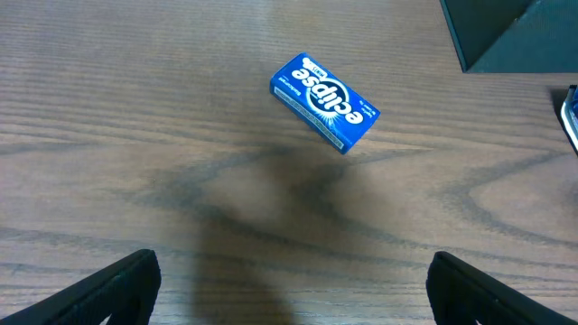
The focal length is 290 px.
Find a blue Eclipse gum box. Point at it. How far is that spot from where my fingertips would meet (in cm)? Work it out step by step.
Where the fingertips would meet: at (288, 267), depth: about 9.5 cm
Blue Eclipse gum box: at (320, 98), depth: about 20.9 cm
Ahead = object depth - fingertip depth = 20.9 - 9.5 = 11.4 cm
Right of the fingertips: about 2.1 cm
Down from the fingertips: about -8.0 cm
Total distance = sqrt(ahead^2 + right^2 + down^2) = sqrt(11.4^2 + 2.1^2 + (-8.0)^2) = 14.1 cm
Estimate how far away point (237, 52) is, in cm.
24.7
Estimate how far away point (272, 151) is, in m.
0.217
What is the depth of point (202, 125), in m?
0.220
